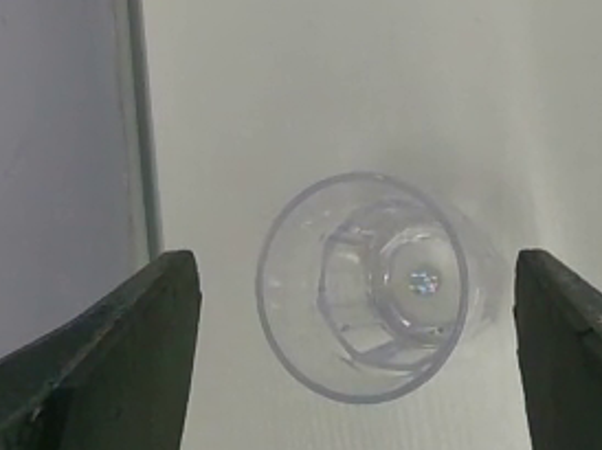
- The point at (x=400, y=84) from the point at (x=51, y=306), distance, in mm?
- 216 mm
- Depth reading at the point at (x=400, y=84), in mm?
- 406 mm
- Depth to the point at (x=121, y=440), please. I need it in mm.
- 105 mm
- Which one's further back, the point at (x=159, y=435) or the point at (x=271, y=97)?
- the point at (x=271, y=97)
